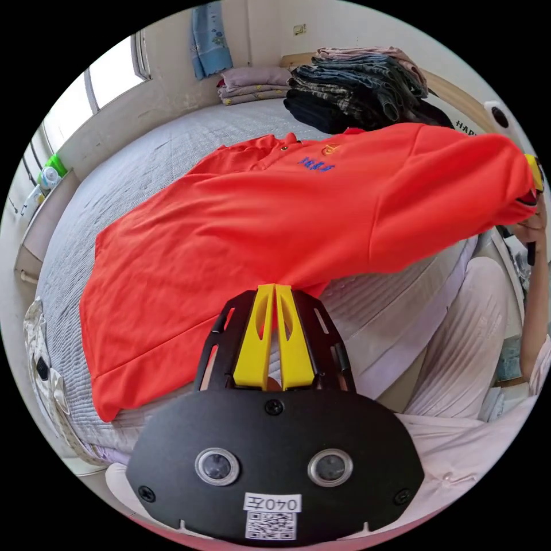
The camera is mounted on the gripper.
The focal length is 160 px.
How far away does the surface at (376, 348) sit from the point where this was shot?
about 0.174m
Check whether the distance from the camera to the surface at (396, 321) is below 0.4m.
yep
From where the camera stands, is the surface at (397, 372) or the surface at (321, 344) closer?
the surface at (321, 344)
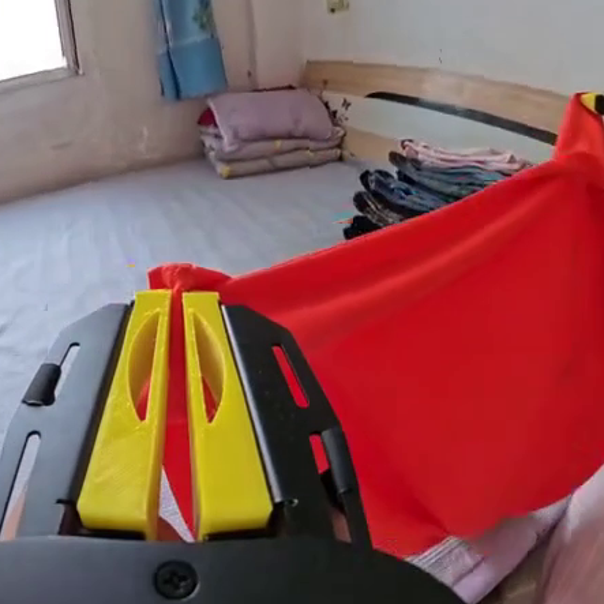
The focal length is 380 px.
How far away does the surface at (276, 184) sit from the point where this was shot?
about 1.925m
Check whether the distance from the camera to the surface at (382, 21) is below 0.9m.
nope
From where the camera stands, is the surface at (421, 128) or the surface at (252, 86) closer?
the surface at (421, 128)
